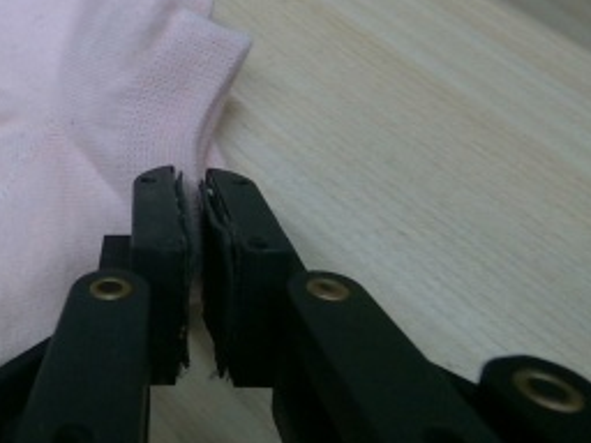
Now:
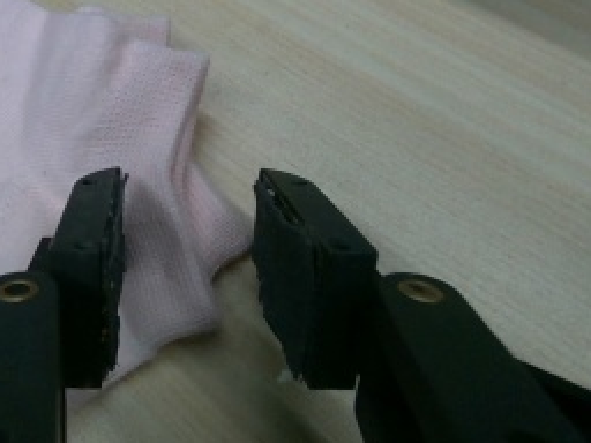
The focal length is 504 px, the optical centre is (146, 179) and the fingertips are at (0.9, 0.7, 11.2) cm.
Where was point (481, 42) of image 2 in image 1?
[520, 42]
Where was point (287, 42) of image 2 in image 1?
[339, 23]
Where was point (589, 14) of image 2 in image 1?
out of view
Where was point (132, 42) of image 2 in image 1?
[180, 11]
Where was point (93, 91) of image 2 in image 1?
[134, 51]
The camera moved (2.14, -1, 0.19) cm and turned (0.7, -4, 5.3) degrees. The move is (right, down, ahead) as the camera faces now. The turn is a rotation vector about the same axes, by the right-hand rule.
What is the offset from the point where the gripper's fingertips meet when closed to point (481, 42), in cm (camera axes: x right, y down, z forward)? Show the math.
Match in image 1: (520, 42)
Lens distortion: small
With the camera's turn undone = (520, 42) rotated by (-0.7, 4, -5.3) degrees = (561, 4)
Disparity in x = 561 − 481 = 80 px
Pixels from centre = 561 − 146 = 415 px
Depth = (focal length × move right − pixels from centre × move ahead) ÷ disparity = (504 × 2.14 − 415 × 0.19) ÷ 80 = (1078.56 − 78.85) ÷ 80 = 999.71 ÷ 80 = 12.5 cm
Right of the camera = (x − centre x) × depth ÷ focal length = (481 − 146) × 12.5 ÷ 504 = 8.3 cm
Down from the camera = (y − centre y) × depth ÷ focal length = (42 − 179) × 12.5 ÷ 504 = -3.4 cm
Offset = (right, down, depth) − fingertips = (8.3, -3.4, 12.5) − (0.9, 0.7, 11.2) = (7.4, -4.1, 1.3) cm
Between the fingers? no
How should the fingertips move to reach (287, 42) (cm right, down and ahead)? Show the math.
Match in image 1: (339, 23)
Lens distortion: small
With the camera's turn undone = (339, 23) rotated by (-0.7, 4, -5.3) degrees = (364, 6)
Disparity in x = 364 − 287 = 77 px
Pixels from centre = 364 − 146 = 218 px
Depth = (focal length × move right − pixels from centre × move ahead) ÷ disparity = (504 × 2.14 − 218 × 0.19) ÷ 77 = (1078.56 − 41.42) ÷ 77 = 1037.14 ÷ 77 = 13.5 cm
Right of the camera = (x − centre x) × depth ÷ focal length = (287 − 146) × 13.5 ÷ 504 = 3.8 cm
Down from the camera = (y − centre y) × depth ÷ focal length = (42 − 179) × 13.5 ÷ 504 = -3.7 cm
Offset = (right, down, depth) − fingertips = (3.8, -3.7, 13.5) − (0.9, 0.7, 11.2) = (2.9, -4.4, 2.3) cm
Between the fingers? no
